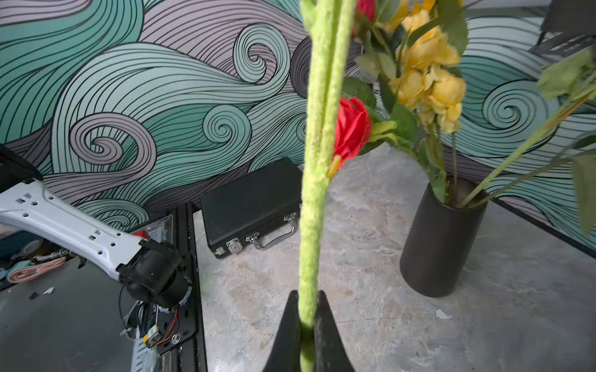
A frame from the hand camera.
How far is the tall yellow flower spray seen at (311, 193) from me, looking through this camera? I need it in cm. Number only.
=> 7.2
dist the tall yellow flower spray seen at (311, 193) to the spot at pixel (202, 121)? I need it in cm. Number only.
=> 62.3
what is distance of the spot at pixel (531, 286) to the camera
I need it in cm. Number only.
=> 38.2
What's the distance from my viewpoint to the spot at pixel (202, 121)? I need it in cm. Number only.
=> 59.6
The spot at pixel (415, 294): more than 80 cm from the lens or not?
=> No
